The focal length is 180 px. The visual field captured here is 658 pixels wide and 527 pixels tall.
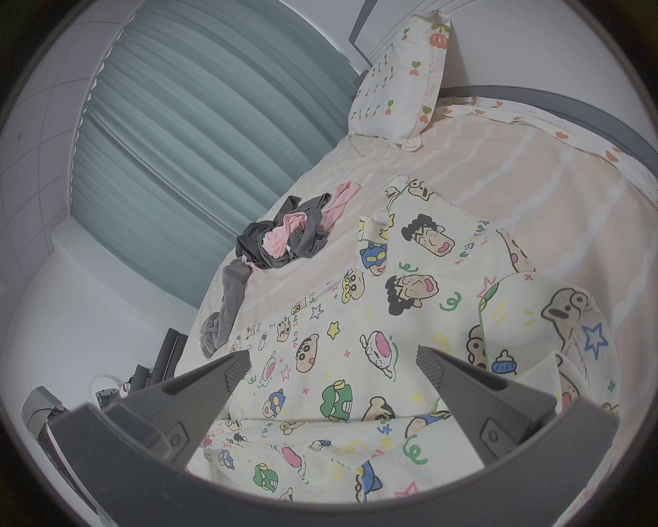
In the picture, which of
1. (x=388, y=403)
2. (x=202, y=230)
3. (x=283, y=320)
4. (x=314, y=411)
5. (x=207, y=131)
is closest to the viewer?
(x=388, y=403)

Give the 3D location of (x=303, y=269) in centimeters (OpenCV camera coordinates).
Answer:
(-5.3, 1.1, 37.3)

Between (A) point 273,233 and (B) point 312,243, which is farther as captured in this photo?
(A) point 273,233

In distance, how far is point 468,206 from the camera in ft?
0.594

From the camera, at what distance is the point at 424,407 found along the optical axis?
10.9 cm

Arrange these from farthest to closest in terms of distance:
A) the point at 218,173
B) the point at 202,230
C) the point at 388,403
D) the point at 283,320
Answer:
the point at 202,230 > the point at 218,173 > the point at 283,320 > the point at 388,403

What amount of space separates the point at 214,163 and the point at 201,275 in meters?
1.332

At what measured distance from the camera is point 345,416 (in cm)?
14.8

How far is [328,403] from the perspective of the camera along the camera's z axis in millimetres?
169

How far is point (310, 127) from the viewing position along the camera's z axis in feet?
3.604

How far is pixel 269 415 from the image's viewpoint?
0.208m

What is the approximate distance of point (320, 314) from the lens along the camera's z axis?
0.261 meters

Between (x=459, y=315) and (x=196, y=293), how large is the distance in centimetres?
272.3

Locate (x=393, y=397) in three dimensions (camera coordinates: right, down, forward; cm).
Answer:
(5.8, 11.9, 13.1)

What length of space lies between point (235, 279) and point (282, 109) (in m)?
1.210

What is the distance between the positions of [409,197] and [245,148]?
55.67 inches

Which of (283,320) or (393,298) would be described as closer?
(393,298)

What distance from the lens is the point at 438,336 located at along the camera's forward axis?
136mm

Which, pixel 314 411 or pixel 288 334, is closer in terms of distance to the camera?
pixel 314 411

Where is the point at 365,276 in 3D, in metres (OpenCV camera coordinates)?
(0.048, 0.016, 0.227)

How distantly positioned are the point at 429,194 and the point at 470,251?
0.335 ft

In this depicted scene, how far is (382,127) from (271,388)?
2.152 ft

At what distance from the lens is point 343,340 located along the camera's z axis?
207mm
